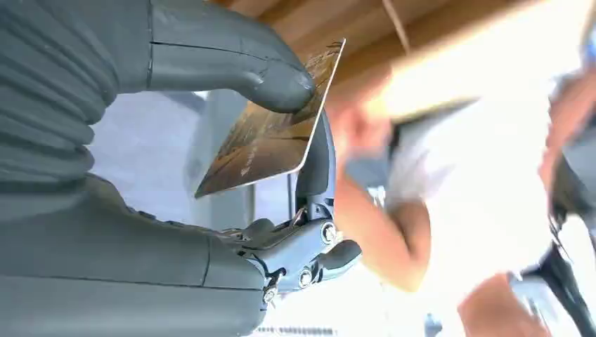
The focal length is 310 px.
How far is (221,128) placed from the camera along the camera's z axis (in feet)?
4.52

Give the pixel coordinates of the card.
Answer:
[270,126]

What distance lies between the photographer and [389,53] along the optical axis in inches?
8.62

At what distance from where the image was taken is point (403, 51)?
0.21 metres

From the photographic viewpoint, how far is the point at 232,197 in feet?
4.38
